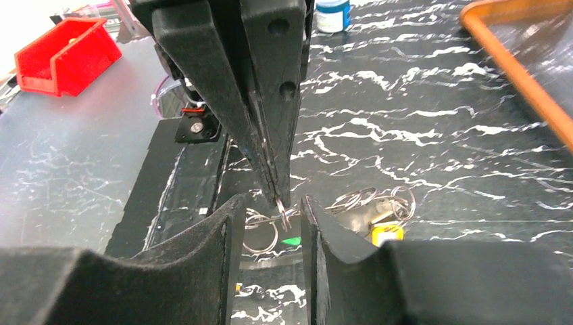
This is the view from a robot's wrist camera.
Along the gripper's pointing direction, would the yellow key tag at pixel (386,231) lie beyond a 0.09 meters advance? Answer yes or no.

No.

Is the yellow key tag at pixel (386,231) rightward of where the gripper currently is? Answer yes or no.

Yes.

